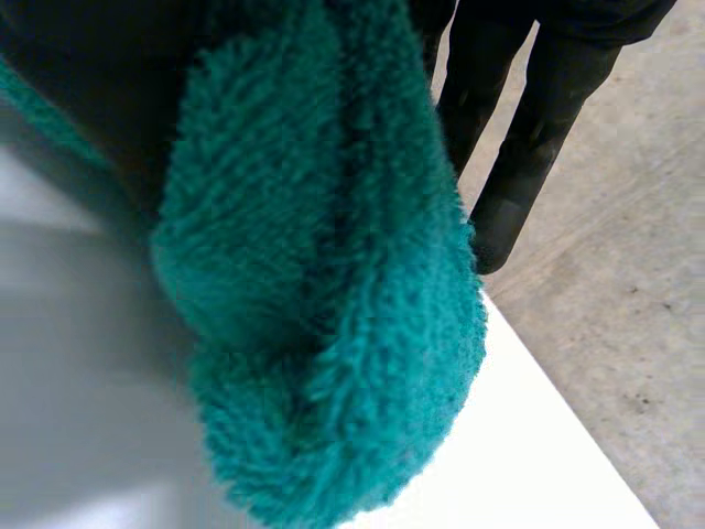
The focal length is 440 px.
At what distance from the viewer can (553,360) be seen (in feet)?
1.904

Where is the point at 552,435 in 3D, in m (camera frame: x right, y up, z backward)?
(0.176, -0.151, -0.371)

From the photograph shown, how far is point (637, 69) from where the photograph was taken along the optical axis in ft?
1.892

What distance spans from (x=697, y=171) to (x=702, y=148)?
29 millimetres

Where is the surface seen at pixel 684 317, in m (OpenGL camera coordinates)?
(0.402, -0.068, -0.514)

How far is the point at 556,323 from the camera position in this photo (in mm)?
585

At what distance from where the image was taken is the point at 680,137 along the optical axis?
1.779 ft

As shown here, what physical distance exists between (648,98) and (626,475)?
1.574 feet

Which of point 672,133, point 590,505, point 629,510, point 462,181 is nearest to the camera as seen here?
point 590,505

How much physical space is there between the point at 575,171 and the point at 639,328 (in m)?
0.224

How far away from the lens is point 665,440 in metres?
0.508

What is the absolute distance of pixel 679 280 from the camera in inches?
20.55

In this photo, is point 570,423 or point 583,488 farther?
point 570,423

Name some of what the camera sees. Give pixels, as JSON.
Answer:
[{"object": "teal towel", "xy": [332, 310]}]

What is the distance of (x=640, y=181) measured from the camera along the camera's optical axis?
0.557 metres

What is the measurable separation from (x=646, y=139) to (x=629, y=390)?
0.323 m

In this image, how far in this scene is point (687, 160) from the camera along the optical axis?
53.5 centimetres

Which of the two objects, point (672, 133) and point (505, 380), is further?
point (672, 133)
